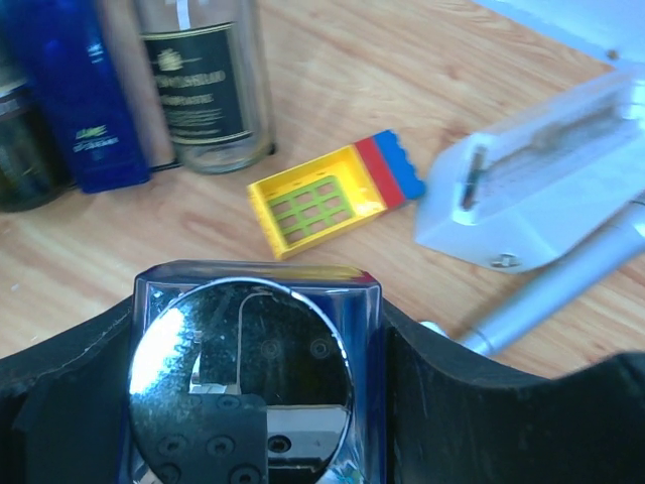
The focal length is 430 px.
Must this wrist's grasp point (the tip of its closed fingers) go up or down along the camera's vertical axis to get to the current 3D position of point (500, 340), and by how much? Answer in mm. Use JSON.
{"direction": "down", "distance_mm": 62}

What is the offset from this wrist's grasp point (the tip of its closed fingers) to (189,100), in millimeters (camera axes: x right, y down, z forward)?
(-73, -117, 149)

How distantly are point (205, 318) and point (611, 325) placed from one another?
0.42 m

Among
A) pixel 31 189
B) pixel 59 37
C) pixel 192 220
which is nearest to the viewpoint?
pixel 59 37

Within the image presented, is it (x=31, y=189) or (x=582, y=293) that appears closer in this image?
(x=31, y=189)

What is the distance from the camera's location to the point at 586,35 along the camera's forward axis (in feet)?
1.57

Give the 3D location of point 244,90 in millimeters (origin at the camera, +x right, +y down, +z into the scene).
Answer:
(-57, -109, 307)

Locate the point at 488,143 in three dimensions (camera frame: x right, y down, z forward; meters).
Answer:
(0.123, -0.074, 0.336)

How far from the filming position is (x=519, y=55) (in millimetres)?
454

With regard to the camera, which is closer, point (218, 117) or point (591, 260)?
point (218, 117)

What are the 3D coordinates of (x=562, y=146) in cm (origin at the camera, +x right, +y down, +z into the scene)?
(13.5, -5.4, 25.7)

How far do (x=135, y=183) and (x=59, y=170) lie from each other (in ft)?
0.20

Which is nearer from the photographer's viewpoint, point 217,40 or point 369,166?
point 217,40

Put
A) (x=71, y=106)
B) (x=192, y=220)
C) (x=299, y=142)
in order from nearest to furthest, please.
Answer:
(x=71, y=106) < (x=192, y=220) < (x=299, y=142)

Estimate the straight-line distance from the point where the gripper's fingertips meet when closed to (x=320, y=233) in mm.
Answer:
213

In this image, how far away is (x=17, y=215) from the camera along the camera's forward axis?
356 millimetres

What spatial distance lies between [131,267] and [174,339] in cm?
30.0

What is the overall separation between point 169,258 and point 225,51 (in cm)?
17.7

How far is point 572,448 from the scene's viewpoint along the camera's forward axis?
4.5 cm

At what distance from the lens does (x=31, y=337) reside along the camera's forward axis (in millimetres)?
337

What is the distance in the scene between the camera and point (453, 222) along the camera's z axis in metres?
0.34

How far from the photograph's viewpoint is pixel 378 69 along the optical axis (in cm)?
43.1

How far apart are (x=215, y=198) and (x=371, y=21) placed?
9.53 inches

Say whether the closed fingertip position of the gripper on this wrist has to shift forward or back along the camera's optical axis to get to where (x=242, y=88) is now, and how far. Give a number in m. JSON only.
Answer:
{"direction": "forward", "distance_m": 0.156}

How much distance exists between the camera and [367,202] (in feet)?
1.27

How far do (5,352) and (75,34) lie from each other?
0.26m

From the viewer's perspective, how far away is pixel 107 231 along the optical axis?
364 mm
